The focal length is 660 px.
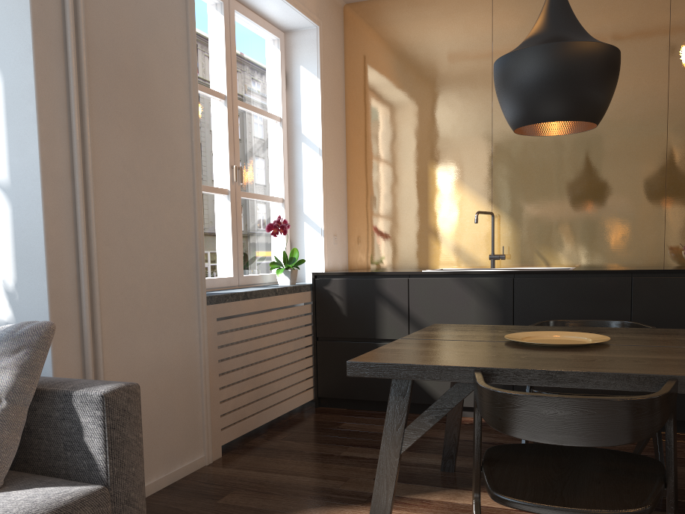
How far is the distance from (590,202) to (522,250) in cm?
52

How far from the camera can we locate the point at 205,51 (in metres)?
49.9

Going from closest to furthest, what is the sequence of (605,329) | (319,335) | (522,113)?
(522,113) → (605,329) → (319,335)

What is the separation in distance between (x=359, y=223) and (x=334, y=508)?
2.67 m

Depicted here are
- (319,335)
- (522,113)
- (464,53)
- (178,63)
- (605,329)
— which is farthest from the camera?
(464,53)

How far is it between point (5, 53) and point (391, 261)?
2.98 m

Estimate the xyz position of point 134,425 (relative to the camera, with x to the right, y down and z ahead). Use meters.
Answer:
(-0.58, 0.47, 1.82)

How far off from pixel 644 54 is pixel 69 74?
340cm

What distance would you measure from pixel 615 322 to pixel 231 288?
2.09m

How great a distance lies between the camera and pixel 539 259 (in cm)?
442

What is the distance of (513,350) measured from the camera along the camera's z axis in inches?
83.6

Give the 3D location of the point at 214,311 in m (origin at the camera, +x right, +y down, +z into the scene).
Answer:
(-0.63, 0.27, 3.22)

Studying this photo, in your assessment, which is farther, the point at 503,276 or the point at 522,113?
the point at 503,276

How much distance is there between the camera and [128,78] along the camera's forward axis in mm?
2724

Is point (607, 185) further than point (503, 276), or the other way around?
point (607, 185)

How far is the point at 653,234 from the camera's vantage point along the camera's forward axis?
4.16 meters

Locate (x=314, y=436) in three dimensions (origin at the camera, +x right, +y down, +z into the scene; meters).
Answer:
(-0.16, 0.99, 3.58)

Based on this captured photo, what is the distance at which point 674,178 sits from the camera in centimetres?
412

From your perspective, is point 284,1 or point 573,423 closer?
point 573,423

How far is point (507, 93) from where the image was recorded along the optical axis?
223 cm

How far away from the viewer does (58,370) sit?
7.59ft

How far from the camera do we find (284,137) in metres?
4.52

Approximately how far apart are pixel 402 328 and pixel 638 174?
1783 mm
